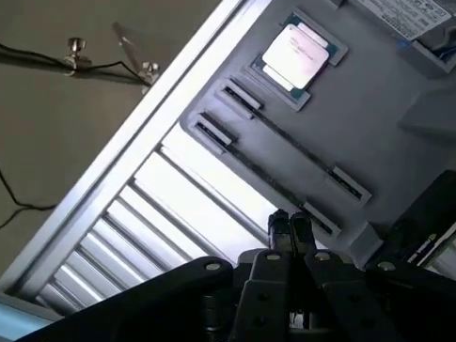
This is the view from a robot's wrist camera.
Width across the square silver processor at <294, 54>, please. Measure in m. 0.042 m
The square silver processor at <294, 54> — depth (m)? 0.292 m
